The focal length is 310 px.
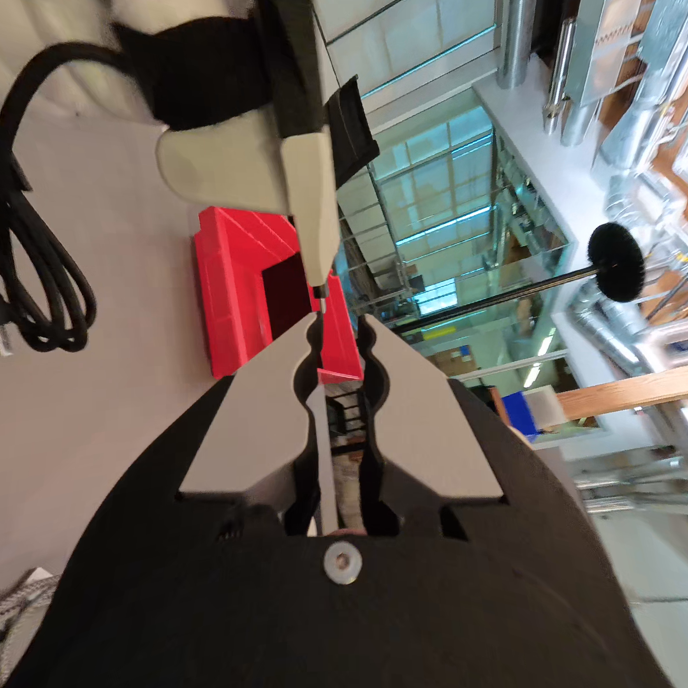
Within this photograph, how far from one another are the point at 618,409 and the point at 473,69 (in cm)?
451.0

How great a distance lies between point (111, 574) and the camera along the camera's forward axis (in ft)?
0.17

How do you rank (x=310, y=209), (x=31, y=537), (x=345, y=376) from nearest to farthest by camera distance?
1. (x=310, y=209)
2. (x=31, y=537)
3. (x=345, y=376)

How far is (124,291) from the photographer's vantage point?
0.28 metres

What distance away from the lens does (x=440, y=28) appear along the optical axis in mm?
3974

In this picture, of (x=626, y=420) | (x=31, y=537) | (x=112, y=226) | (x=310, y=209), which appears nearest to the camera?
(x=310, y=209)

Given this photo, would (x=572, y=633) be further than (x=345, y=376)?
No

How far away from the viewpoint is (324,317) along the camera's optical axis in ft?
2.00

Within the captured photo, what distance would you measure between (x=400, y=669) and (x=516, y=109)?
5140 millimetres

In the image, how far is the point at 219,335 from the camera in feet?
1.09

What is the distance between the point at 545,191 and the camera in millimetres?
3196

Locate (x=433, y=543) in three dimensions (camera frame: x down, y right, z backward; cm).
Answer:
(3.3, 1.5, -5.2)

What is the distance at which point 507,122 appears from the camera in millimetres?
3770

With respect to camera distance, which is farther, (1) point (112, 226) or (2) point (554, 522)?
(1) point (112, 226)

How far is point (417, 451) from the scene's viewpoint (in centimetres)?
7.2

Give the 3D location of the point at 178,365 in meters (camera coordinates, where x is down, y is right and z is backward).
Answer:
(0.022, -0.164, -0.307)

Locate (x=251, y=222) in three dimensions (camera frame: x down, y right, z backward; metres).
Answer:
(-0.156, -0.119, -0.401)

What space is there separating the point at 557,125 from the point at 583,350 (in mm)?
2476

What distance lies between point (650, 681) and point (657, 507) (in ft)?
14.05

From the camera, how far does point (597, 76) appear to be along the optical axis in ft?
8.78

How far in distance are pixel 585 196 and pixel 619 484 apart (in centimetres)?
305.6

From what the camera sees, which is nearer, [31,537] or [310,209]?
[310,209]

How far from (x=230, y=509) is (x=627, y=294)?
2038mm
